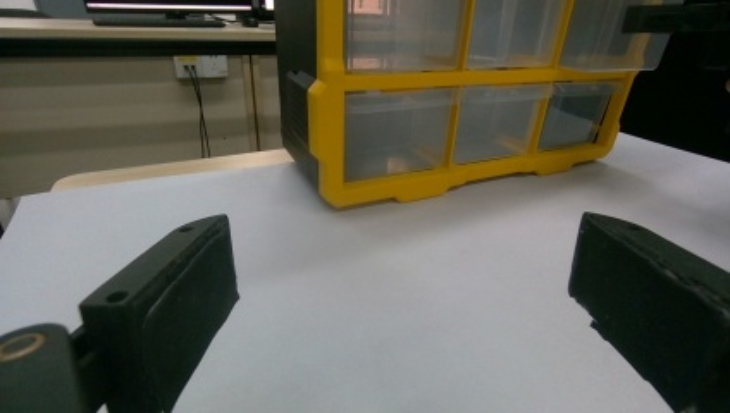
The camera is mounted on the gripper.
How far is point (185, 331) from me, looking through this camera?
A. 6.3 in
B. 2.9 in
B
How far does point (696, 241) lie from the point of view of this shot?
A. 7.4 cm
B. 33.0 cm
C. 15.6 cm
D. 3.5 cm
B
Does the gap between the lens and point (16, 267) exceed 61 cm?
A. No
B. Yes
A
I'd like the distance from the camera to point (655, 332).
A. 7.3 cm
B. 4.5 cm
A
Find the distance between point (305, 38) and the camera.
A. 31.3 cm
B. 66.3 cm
A
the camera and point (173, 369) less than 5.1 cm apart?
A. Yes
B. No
B
